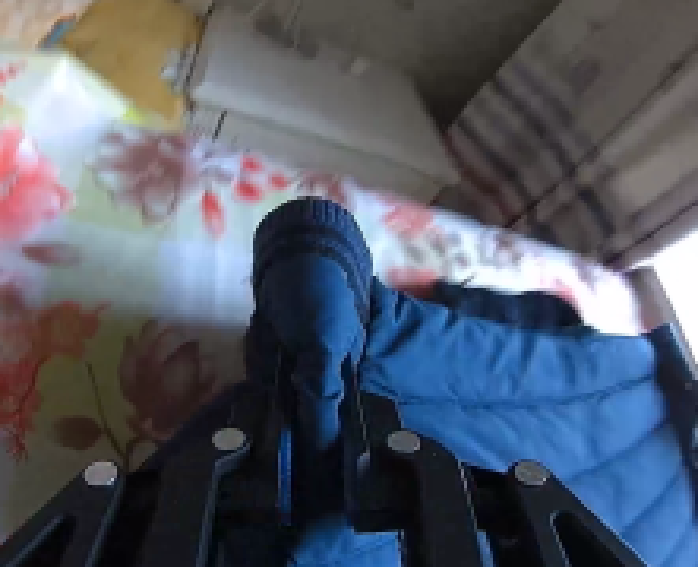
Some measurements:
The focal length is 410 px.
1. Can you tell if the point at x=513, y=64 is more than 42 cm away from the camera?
yep
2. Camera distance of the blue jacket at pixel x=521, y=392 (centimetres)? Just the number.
21.7
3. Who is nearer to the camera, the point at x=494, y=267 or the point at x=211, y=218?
point at x=211, y=218
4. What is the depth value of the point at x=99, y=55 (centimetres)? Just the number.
46.2
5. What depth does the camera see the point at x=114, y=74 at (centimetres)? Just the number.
46.2
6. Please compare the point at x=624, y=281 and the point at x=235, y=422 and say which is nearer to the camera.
point at x=235, y=422
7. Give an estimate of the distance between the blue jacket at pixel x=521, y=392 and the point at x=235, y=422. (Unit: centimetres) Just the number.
18.4
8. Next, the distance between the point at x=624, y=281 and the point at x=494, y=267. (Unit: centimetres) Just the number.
37.6
